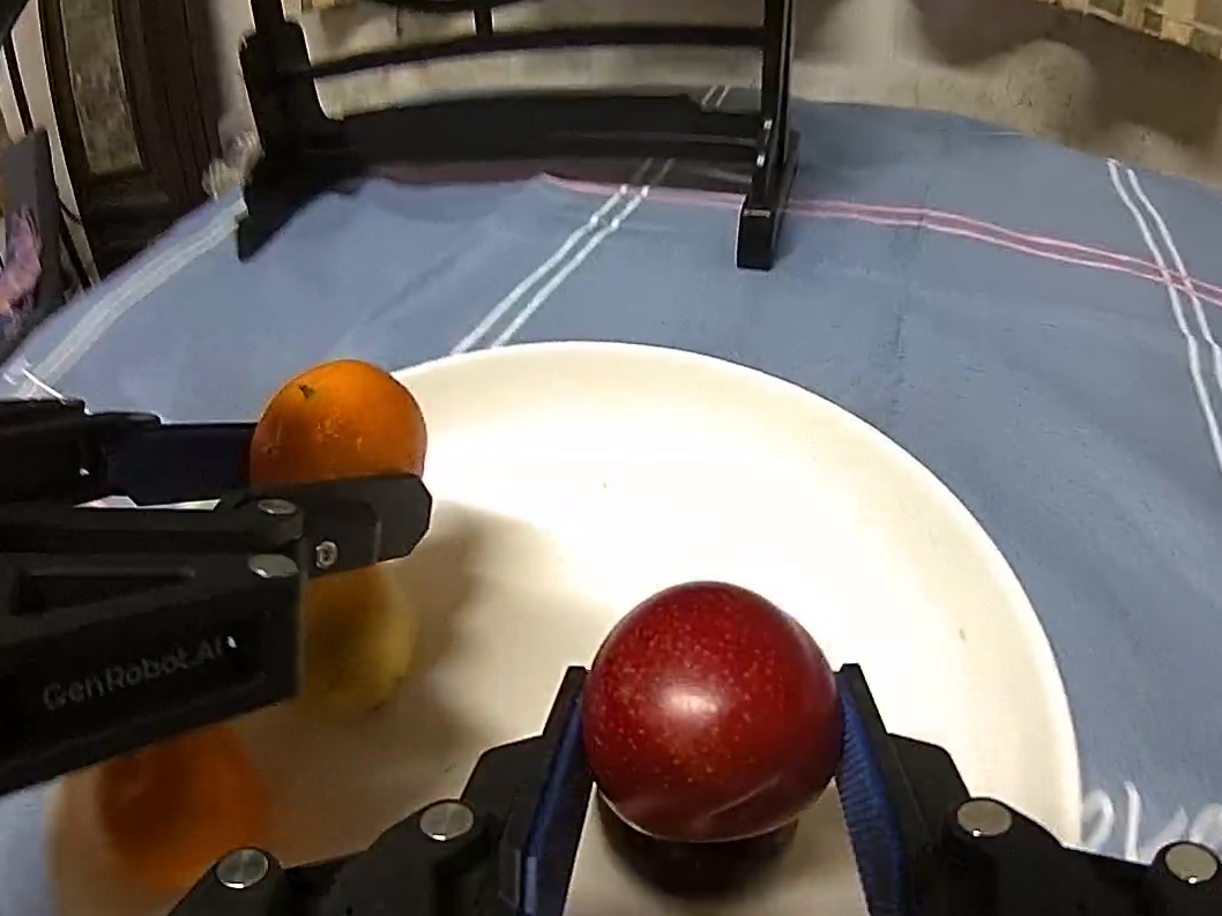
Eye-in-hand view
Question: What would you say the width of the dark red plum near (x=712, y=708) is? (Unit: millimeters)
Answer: 37 mm

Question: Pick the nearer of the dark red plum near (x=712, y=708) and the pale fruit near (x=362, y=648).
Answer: The dark red plum

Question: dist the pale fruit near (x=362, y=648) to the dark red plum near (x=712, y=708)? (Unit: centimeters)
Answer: 10.5 cm

